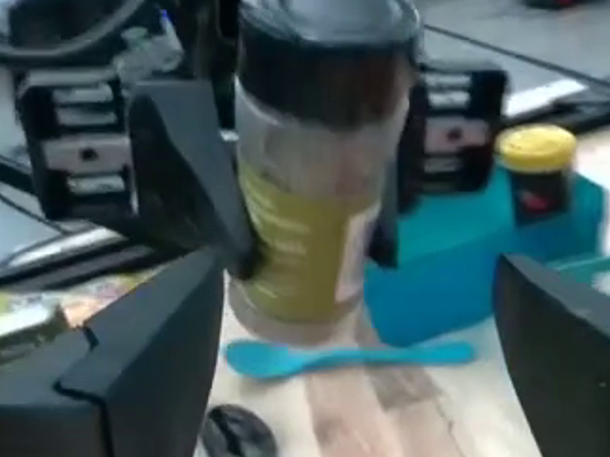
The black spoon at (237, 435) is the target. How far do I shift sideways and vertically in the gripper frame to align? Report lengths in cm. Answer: Left by 5.0 centimeters and down by 22.0 centimeters.
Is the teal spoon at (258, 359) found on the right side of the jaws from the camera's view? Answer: No.
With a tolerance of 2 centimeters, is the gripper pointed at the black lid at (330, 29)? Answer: No.
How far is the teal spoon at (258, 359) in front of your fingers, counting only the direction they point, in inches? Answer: 10.7 inches.
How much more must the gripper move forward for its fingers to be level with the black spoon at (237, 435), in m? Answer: 0.192 meters.
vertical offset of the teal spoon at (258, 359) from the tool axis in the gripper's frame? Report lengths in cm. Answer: Down by 22.6 centimeters.
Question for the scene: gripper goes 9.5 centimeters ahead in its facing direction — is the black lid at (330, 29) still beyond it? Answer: No.
